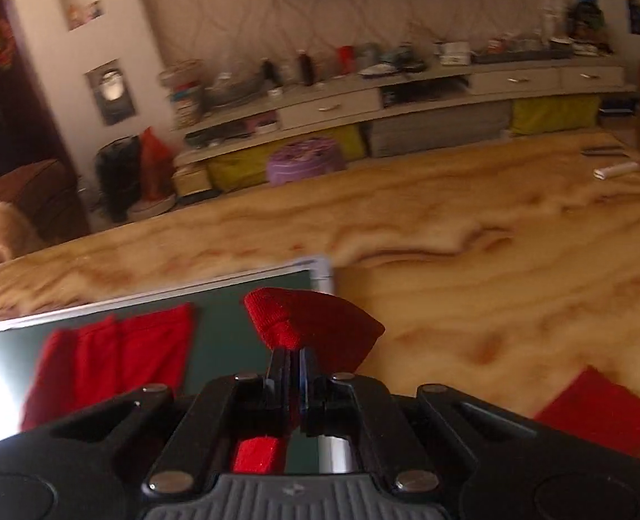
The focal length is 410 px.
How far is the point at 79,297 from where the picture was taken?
0.616m

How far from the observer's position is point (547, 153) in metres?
0.664

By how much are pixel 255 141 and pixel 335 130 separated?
0.383 m

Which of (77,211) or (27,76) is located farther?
(27,76)

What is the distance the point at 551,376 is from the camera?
0.327m

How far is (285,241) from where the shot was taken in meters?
0.609

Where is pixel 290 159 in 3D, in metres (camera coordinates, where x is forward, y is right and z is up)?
(1.416, -0.101, 0.351)

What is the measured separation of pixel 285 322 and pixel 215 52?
2.208 meters

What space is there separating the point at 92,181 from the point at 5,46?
115.1 centimetres

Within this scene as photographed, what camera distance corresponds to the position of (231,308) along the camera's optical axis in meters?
0.496

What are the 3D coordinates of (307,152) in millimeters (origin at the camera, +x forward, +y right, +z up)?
(1431, -43, 379)

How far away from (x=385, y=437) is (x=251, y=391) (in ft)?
0.122

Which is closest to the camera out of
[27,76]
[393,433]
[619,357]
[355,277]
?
[393,433]

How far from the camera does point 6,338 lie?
54.8 cm

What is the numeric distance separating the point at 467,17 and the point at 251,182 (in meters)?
1.475

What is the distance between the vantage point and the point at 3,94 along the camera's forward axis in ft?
6.468

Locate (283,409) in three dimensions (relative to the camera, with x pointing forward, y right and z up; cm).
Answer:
(9.0, -0.8, -3.4)

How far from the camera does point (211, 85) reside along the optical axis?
1942mm

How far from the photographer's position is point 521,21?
5.978ft

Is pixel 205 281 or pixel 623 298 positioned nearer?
pixel 623 298

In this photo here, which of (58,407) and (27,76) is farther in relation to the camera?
(27,76)

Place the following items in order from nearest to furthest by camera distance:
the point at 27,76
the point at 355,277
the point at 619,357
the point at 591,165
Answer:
the point at 619,357
the point at 355,277
the point at 591,165
the point at 27,76

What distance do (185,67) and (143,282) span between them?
1665 millimetres
